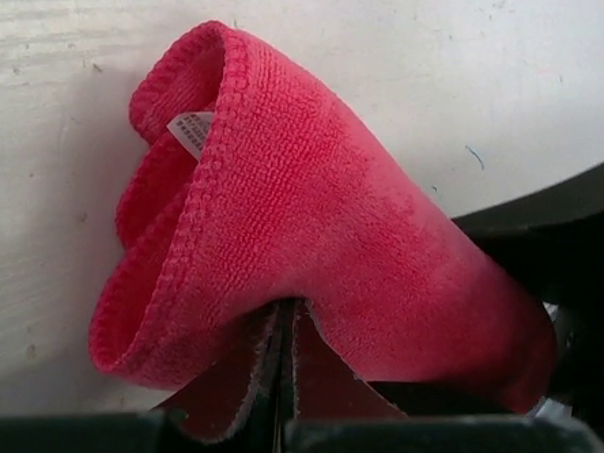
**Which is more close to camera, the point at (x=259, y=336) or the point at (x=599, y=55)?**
point at (x=259, y=336)

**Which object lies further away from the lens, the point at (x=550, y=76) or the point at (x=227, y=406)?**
point at (x=550, y=76)

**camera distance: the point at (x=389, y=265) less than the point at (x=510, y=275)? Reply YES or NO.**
YES

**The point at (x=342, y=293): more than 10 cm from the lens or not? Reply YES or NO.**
YES

